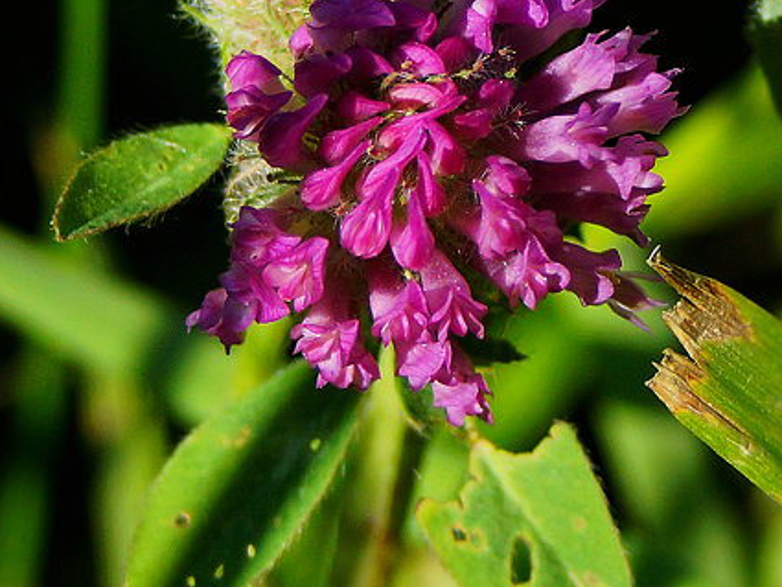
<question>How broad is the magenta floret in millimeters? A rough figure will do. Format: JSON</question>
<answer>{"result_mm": 24}</answer>
